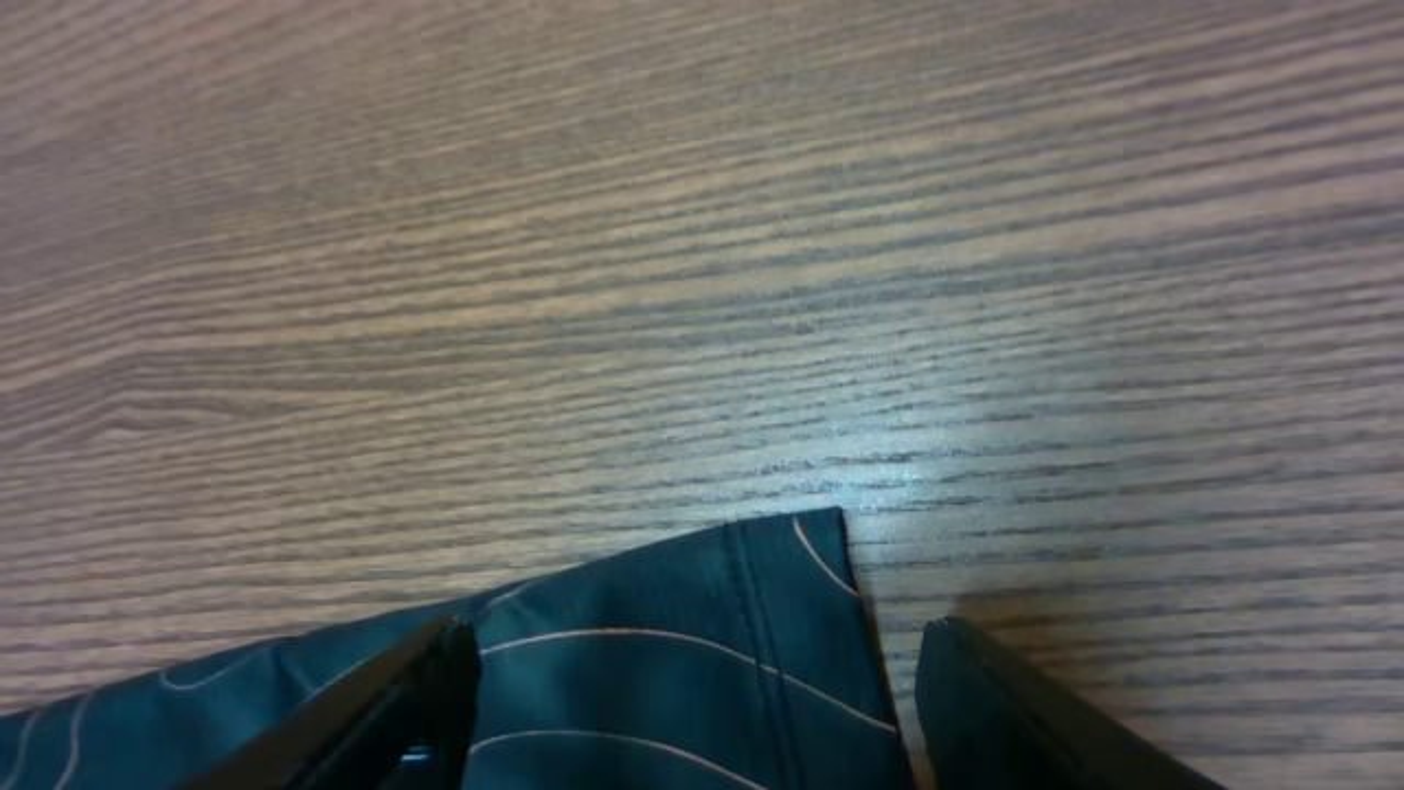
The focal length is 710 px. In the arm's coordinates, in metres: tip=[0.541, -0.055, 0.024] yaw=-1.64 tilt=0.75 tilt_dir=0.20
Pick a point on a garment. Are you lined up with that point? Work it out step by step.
Garment: at (685, 668)
Where the gripper would land, going straight down: (739, 641)
Offset right in the picture ≈ -0.010 m
Offset up in the picture ≈ -0.005 m
Picture right, in the arm's axes = (cos(yaw), sin(yaw)) = (cos(-1.64), sin(-1.64)) = (-0.069, -0.998)
Picture up, in the arm's axes = (-sin(yaw), cos(yaw)) = (0.998, -0.069)
Move = offset right * picture right + offset up * picture up = -0.010 * (-0.069, -0.998) + (-0.005) * (0.998, -0.069) = (-0.004, 0.010) m
New position = tip + move = (0.541, -0.055) + (-0.004, 0.010) = (0.537, -0.045) m
Distance to move = sqrt((-0.004)^2 + 0.010^2) = 0.011 m
Lined up (within 0.02 m)? 0.011 < 0.02, so yes
